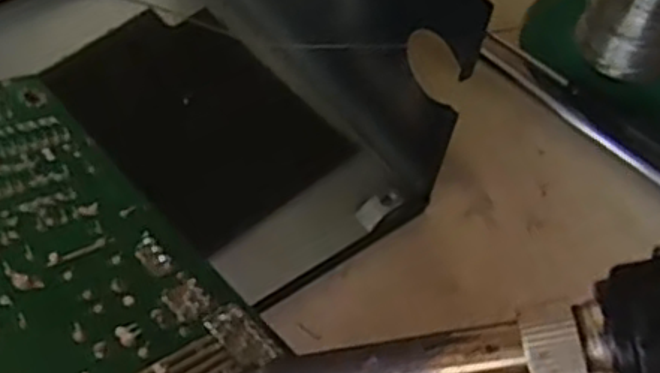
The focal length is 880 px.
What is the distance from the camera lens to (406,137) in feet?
0.866

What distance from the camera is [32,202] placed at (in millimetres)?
167

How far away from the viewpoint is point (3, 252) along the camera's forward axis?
0.155m

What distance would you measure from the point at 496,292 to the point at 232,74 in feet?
0.354

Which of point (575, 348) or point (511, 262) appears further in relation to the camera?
point (511, 262)

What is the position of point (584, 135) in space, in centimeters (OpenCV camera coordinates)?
(8.0, -1.7, 28.6)

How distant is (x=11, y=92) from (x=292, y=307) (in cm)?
10.3

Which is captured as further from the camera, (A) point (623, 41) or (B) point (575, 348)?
(A) point (623, 41)

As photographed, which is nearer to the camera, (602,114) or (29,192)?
(29,192)

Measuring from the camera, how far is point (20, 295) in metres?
0.150

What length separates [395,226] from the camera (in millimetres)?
267

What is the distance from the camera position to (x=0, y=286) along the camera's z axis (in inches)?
5.88

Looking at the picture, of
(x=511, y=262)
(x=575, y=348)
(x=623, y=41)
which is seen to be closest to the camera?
(x=575, y=348)

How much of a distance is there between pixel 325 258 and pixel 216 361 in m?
0.105

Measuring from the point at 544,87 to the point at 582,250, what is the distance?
0.196ft

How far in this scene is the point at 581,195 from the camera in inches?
10.91

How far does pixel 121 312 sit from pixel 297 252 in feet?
0.347

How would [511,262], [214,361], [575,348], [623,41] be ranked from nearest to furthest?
[575,348] < [214,361] < [511,262] < [623,41]

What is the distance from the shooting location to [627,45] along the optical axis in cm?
29.5

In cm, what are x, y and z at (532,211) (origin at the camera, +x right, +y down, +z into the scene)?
(6.1, 0.7, 27.4)

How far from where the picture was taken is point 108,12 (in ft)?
0.993

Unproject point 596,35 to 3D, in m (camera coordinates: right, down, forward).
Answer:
(0.088, -0.051, 0.298)

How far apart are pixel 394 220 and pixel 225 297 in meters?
0.106
